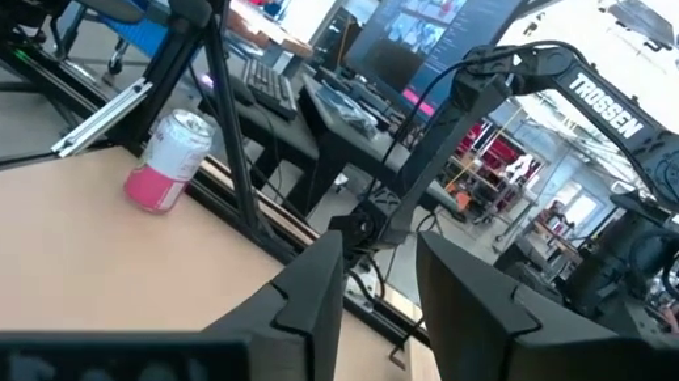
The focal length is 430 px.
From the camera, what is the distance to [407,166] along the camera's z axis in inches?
23.08

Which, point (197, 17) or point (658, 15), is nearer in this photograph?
point (197, 17)

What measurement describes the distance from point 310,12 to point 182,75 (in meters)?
4.176

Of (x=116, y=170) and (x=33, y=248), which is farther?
(x=116, y=170)

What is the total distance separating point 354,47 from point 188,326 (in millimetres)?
1283

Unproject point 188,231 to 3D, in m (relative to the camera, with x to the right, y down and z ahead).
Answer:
(-0.194, 0.052, 0.550)

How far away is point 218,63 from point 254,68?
724 millimetres

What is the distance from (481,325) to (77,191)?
0.522 meters

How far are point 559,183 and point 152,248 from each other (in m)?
4.749

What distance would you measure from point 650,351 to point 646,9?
13.096 ft

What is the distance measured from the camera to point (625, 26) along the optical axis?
3405 millimetres

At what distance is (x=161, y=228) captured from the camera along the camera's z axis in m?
0.522

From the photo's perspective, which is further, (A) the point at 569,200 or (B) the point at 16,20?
(A) the point at 569,200

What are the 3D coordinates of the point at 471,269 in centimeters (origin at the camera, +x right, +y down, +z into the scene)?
(2.5, 1.5, 8.2)

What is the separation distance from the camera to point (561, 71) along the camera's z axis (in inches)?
19.32

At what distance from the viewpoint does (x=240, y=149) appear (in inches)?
23.44

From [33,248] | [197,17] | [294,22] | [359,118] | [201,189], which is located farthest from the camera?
[294,22]

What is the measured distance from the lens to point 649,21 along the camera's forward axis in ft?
10.379

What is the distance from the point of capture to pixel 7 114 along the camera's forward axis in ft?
6.214

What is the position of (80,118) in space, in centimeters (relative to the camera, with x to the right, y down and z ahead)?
(-38.0, -10.6, 62.1)

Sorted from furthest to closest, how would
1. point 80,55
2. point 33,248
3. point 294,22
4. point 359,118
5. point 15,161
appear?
point 294,22
point 80,55
point 359,118
point 15,161
point 33,248

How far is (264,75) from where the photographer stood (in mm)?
1260

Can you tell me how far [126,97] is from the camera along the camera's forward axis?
1.882 feet
